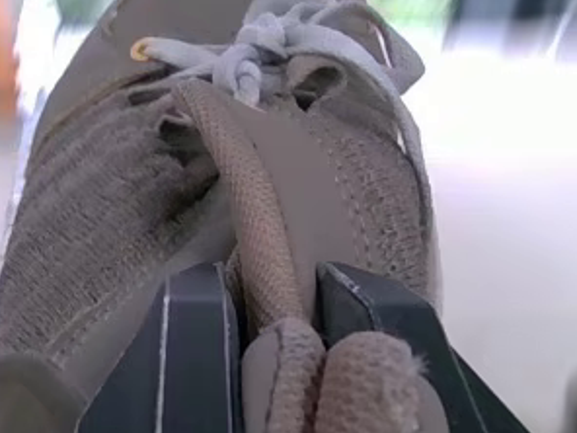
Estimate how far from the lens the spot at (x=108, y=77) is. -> 15.2 cm
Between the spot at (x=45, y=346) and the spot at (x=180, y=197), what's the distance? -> 3.2 cm
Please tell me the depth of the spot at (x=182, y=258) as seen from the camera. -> 10.6 cm
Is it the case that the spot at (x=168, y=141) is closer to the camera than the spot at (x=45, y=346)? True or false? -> false
